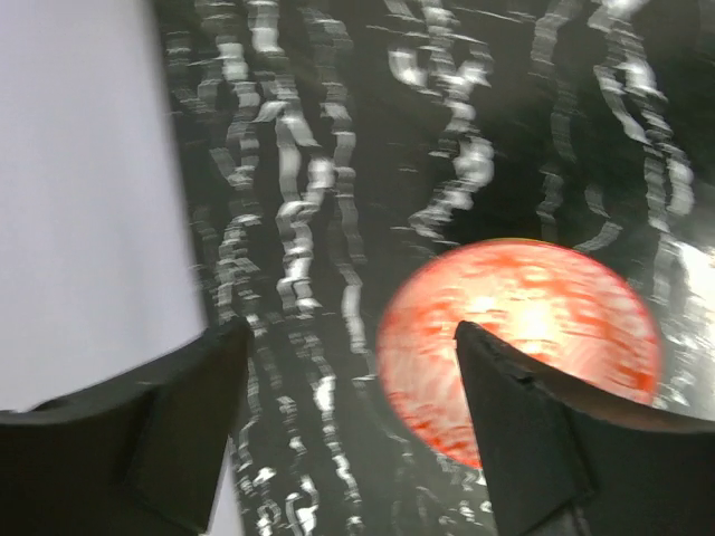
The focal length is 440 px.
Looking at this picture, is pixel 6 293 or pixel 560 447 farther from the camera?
pixel 6 293

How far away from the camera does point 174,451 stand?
84 mm

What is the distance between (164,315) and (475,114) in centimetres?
29.1

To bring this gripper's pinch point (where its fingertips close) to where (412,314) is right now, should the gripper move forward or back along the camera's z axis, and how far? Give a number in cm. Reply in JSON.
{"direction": "forward", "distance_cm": 5.6}

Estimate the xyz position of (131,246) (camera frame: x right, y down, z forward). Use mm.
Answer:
(-184, -21, 349)

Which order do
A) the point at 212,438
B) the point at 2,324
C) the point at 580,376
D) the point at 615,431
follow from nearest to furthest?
the point at 615,431, the point at 212,438, the point at 580,376, the point at 2,324

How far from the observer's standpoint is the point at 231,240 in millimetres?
350

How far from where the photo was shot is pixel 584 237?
0.790 ft

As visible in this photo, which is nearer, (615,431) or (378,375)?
(615,431)

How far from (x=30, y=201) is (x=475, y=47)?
0.994 feet

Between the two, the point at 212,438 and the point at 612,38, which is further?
the point at 612,38

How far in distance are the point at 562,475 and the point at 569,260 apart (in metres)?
0.123

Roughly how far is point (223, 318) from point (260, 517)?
0.174 meters

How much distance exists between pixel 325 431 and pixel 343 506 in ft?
0.196

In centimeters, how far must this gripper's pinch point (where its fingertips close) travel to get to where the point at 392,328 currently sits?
6.2

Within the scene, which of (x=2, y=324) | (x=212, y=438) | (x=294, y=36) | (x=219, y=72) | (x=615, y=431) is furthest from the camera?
(x=219, y=72)

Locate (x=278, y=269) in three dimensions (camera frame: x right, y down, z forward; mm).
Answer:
(-61, -2, 333)

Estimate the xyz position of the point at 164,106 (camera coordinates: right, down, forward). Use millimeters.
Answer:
(-165, -141, 367)

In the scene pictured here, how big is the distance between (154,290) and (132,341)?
1.80 inches

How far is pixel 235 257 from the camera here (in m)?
0.350

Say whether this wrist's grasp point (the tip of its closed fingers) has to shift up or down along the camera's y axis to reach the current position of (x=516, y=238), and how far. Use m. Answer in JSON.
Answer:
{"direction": "up", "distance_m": 0.039}

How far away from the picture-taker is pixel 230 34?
13.00 inches

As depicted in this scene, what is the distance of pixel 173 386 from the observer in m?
0.084

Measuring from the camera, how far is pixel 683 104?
0.706ft

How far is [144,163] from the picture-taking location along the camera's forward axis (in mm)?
368

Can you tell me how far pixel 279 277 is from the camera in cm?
33.4

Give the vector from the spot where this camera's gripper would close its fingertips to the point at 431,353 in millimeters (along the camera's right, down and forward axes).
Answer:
(42, 25, 89)
